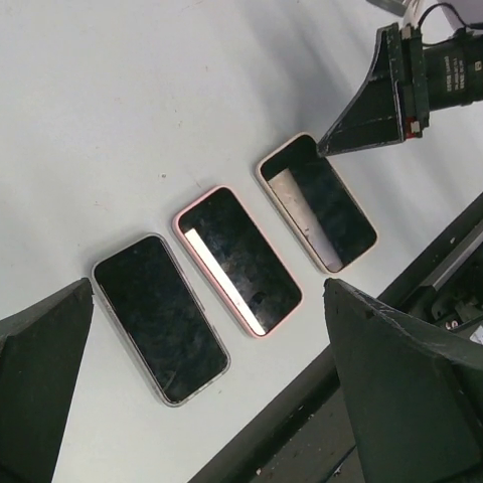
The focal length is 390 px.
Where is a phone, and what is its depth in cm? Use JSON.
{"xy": [144, 289], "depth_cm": 35.4}
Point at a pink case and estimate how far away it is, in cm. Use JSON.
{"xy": [200, 264], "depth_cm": 37.8}
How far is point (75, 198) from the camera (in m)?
0.353
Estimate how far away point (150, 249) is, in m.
0.362
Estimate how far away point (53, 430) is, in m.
0.113
